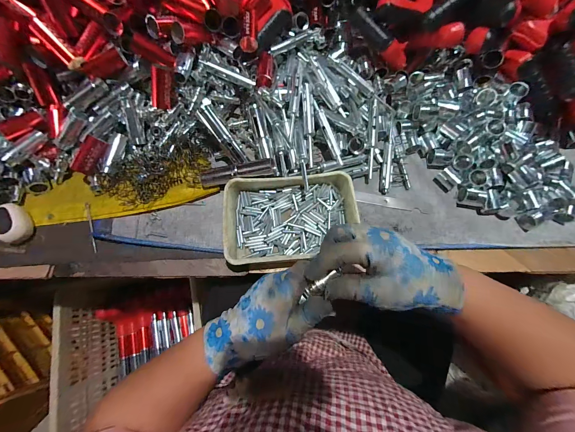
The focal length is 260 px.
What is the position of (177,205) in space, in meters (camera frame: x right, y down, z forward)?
(-0.187, -0.018, 0.437)

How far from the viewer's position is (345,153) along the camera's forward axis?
18.14 inches

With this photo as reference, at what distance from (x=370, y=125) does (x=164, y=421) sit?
506 mm

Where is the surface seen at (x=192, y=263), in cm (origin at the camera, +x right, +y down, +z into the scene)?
(-14.9, 7.5, 40.7)

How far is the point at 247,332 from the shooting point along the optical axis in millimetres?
254

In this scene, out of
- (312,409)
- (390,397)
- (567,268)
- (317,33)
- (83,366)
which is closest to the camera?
(312,409)

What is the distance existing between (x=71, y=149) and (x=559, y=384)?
2.358ft

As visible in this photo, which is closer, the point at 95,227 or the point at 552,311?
the point at 552,311

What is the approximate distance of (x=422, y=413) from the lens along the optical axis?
0.256 metres

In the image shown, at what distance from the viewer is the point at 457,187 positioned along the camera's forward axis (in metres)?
0.454

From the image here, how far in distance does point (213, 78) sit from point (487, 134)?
479 millimetres

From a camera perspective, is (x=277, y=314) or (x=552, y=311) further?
(x=552, y=311)

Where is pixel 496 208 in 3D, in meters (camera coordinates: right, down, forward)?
(0.343, -0.012, 0.423)

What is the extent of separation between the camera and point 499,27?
0.425 m

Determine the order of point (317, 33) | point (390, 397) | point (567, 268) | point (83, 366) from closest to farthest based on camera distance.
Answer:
point (390, 397) → point (567, 268) → point (317, 33) → point (83, 366)

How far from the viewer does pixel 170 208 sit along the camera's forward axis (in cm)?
43.5

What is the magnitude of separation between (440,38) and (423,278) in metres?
0.468

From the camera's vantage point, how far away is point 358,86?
47.4cm

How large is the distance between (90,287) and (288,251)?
0.736 m

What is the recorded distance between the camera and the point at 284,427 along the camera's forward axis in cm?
21.5

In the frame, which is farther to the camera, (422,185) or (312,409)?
(422,185)

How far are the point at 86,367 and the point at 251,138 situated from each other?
80.0 centimetres

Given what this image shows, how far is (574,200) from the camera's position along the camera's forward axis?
422 mm
